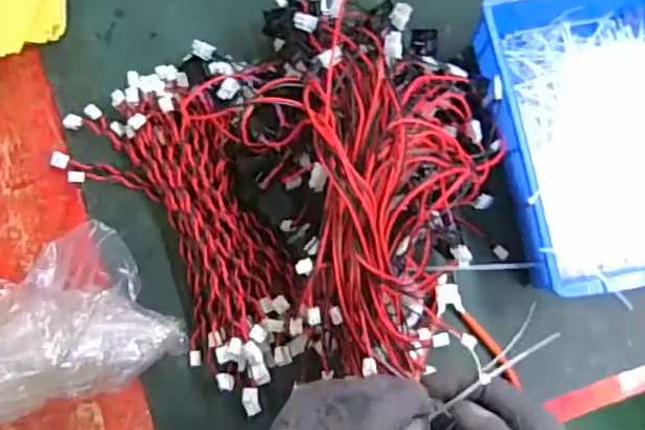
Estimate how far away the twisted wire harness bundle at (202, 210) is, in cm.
60.6
